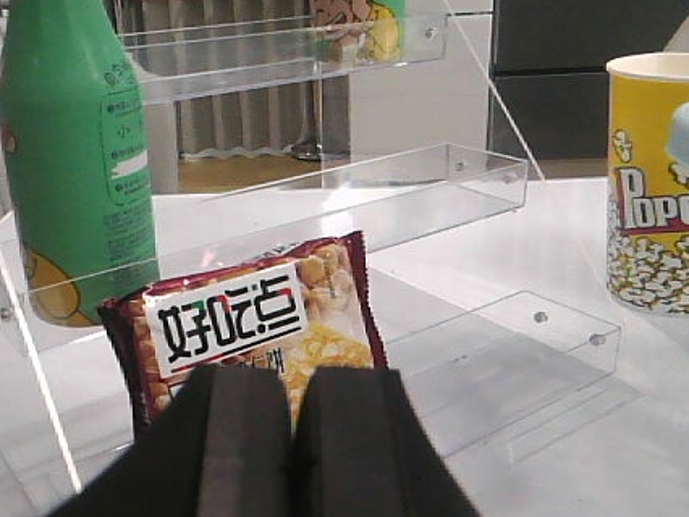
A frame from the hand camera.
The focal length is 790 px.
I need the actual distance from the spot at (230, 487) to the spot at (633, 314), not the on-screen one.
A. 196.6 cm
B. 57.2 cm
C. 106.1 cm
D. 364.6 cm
B. 57.2 cm
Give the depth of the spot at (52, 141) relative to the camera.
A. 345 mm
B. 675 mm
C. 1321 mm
A. 345 mm
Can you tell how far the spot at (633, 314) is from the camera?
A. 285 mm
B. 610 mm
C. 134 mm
B. 610 mm
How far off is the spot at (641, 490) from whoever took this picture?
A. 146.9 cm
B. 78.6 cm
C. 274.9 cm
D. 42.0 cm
D. 42.0 cm
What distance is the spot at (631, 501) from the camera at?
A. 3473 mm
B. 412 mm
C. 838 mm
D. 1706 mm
B. 412 mm
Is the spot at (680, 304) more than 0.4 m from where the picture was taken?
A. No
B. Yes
B. Yes
